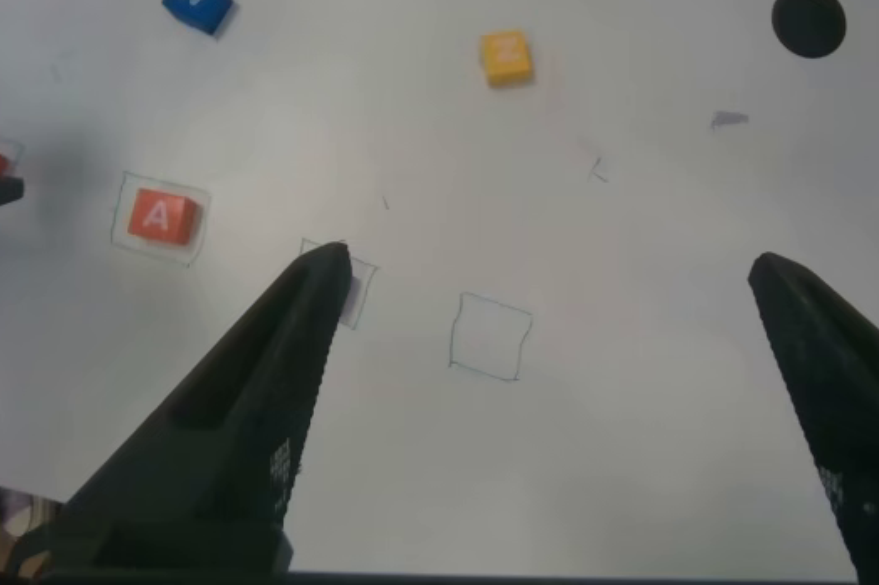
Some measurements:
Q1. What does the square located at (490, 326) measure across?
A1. 47 mm.

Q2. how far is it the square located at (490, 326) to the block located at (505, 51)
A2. 185 mm.

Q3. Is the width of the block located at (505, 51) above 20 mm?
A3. Yes.

